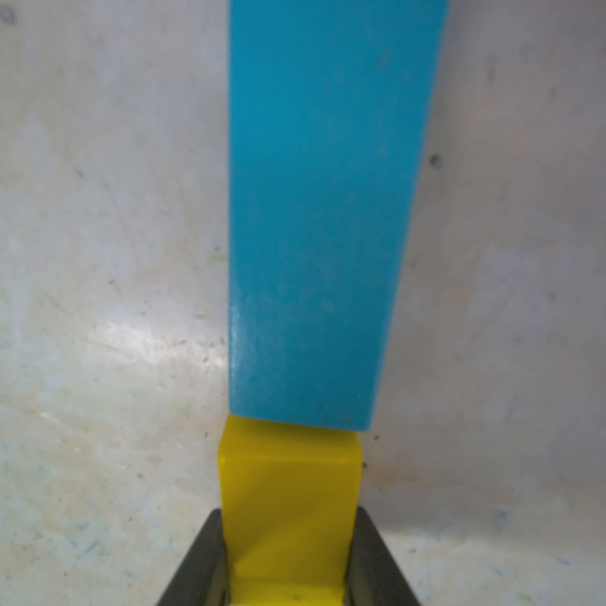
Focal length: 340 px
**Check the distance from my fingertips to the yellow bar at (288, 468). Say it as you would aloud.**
four centimetres

